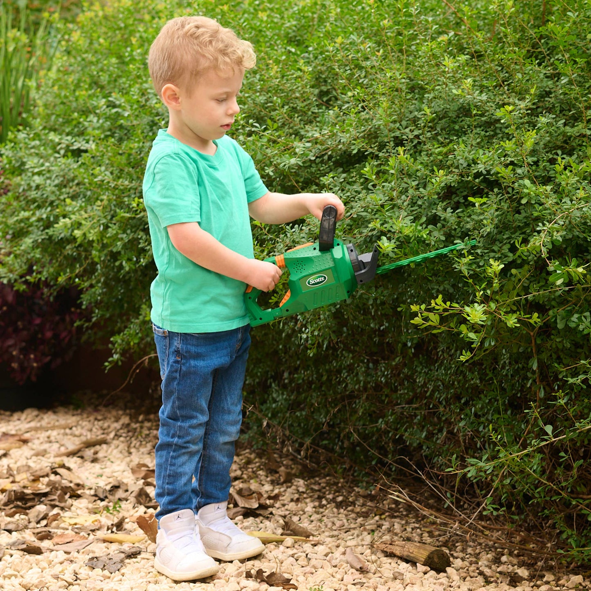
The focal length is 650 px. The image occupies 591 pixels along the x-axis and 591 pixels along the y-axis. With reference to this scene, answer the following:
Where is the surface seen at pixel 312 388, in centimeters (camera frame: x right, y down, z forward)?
(8, 41, 288)

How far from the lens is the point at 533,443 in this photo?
1.89 meters

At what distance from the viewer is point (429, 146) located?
217 cm

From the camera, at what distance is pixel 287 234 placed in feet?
7.73

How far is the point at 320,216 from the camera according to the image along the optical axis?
205 cm

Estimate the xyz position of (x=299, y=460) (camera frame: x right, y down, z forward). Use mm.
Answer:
(18, 791, 3133)

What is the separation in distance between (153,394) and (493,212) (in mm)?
2757

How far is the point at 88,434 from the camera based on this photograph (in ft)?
12.2

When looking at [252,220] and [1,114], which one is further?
[1,114]

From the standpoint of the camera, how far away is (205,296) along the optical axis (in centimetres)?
201

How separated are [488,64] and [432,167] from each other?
0.48m

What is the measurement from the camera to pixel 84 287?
344 centimetres

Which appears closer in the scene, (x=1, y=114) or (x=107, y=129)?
(x=107, y=129)

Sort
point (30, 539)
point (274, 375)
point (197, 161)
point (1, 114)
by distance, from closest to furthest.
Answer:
1. point (197, 161)
2. point (30, 539)
3. point (274, 375)
4. point (1, 114)

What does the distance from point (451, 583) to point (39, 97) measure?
3.39 m

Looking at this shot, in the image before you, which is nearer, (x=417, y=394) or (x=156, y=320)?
(x=156, y=320)

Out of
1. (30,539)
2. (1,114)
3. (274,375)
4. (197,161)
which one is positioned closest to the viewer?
(197,161)

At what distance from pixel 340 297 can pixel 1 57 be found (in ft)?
12.7

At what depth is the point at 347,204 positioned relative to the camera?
7.44 ft

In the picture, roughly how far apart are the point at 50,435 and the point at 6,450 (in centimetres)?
33

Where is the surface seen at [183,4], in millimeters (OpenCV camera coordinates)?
(-685, -1779, 4000)

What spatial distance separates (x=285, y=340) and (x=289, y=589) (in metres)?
1.00

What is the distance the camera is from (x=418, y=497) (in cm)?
241
